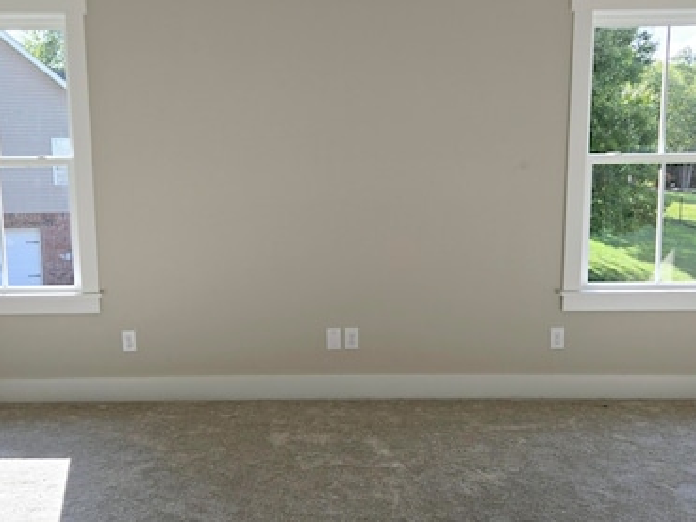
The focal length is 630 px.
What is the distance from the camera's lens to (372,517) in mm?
2467

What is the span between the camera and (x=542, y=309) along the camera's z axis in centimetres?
373

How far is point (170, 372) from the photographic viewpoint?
372cm

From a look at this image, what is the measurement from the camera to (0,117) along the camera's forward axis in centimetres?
355

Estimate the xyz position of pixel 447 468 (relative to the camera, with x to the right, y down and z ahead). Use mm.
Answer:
(451, 940, 2873)

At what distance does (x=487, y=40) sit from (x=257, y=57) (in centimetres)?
129

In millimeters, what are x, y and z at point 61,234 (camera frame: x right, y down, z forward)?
(-1689, -157, 3650)

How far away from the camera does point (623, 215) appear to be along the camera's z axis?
374cm

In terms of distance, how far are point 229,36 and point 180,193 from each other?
3.02 feet

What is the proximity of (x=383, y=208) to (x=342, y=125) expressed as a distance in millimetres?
530

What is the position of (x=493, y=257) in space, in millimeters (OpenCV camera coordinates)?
(843, -23, 3688)

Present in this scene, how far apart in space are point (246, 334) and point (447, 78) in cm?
188

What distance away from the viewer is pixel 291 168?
3.61m

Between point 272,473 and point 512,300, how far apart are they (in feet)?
5.72

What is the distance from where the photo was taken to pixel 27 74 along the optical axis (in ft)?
11.6

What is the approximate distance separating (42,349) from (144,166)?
1.25 meters

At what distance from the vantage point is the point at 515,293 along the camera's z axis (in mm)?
3715

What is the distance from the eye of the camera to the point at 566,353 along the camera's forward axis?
3767mm
